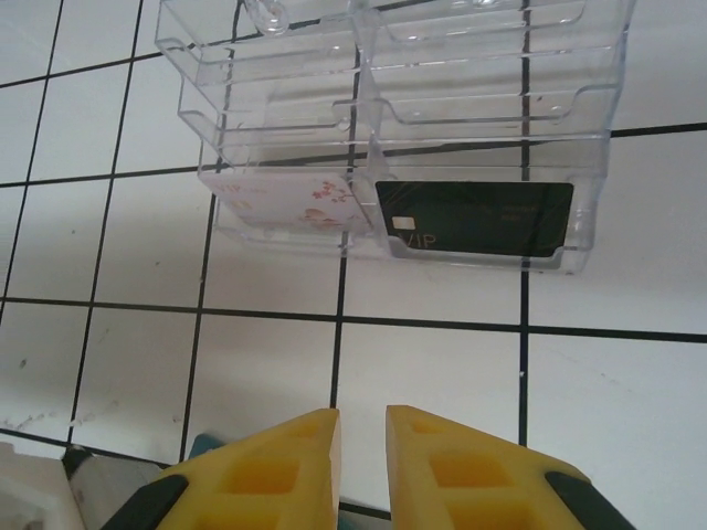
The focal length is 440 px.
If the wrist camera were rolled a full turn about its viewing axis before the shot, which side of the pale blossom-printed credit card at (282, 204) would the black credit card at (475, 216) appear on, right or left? right
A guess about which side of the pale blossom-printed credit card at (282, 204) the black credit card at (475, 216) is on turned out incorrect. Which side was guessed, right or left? left
